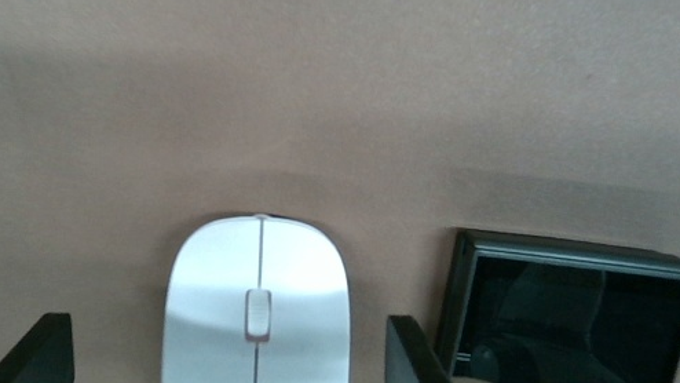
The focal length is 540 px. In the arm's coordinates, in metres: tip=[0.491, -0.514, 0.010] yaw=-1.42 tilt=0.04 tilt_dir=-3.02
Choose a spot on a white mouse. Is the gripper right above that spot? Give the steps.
White mouse: pixel (253, 352)
Spot straight below the gripper: (229, 349)
Error right in the image ~ 0.008 m
Error up in the image ~ 0.003 m
Image right, in the arm's axes = (cos(yaw), sin(yaw)) = (cos(-1.42), sin(-1.42)) = (0.150, -0.989)
Image up, in the arm's axes = (-sin(yaw), cos(yaw)) = (0.989, 0.150)
Move = error right * image right + error up * image up = 0.008 * (0.150, -0.989) + 0.003 * (0.989, 0.150) = (0.004, -0.007) m
New position = tip + move = (0.491, -0.514) + (0.004, -0.007) = (0.495, -0.521) m
Length of the move = sqrt(0.004**2 + (-0.007)**2) = 0.008 m
Lined up (within 0.02 m)? 0.008 < 0.02, so yes
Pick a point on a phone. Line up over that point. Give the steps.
Phone: pixel (567, 329)
Spot straight below the gripper: (229, 349)
Error right in the image ~ 0.107 m
Error up in the image ~ 0.003 m
Image right, in the arm's axes = (cos(yaw), sin(yaw)) = (cos(-1.42), sin(-1.42)) = (0.150, -0.989)
Image up, in the arm's axes = (-sin(yaw), cos(yaw)) = (0.989, 0.150)
Move = error right * image right + error up * image up = 0.107 * (0.150, -0.989) + 0.003 * (0.989, 0.150) = (0.019, -0.105) m
New position = tip + move = (0.491, -0.514) + (0.019, -0.105) = (0.510, -0.619) m
Length of the move = sqrt(0.019**2 + (-0.105)**2) = 0.107 m
Lined up to begin with (within 0.02 m)? 0.107 >= 0.02, so no
